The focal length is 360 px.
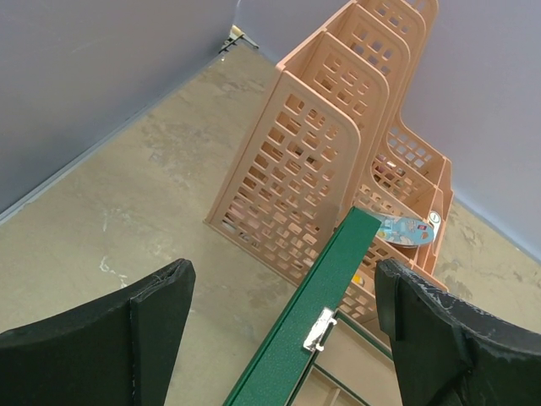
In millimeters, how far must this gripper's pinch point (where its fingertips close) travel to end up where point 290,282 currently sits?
353

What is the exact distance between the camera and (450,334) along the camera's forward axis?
3.02 inches

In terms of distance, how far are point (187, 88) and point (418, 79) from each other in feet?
1.271

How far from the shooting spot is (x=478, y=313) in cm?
8.7

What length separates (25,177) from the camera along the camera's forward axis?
1.482 ft

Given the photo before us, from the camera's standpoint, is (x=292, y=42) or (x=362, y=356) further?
(x=292, y=42)

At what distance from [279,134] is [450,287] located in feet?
1.458

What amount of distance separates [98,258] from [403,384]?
395 millimetres

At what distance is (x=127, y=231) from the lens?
0.455 m

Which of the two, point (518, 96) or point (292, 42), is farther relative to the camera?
point (292, 42)

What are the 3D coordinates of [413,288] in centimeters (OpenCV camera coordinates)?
(4.4, 2.6, 10.6)

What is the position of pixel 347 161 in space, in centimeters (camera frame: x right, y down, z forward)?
(6.5, -3.5, 29.9)

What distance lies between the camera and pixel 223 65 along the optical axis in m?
0.656

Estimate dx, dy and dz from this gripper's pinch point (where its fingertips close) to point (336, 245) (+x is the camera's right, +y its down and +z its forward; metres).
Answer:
(0.045, 0.007, 0.133)

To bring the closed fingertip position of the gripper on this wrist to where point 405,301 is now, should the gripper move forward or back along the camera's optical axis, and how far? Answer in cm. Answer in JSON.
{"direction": "back", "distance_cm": 3.6}

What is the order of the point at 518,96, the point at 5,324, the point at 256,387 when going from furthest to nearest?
1. the point at 518,96
2. the point at 5,324
3. the point at 256,387

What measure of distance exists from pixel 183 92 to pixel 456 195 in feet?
1.818

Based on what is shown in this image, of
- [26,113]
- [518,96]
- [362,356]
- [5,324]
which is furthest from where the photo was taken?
[518,96]

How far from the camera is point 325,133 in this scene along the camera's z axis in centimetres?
29.3

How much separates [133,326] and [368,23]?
0.376m

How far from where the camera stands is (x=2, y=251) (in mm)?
403

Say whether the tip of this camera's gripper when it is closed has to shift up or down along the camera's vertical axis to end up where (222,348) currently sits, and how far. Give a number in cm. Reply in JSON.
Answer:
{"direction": "down", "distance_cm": 14.1}

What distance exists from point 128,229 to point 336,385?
0.303 meters

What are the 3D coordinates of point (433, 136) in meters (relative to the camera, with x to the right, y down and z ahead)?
(0.308, -0.126, 0.660)

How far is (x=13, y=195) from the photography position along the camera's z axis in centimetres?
44.9

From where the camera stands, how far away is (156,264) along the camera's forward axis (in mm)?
447

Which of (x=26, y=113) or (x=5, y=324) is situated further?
(x=26, y=113)
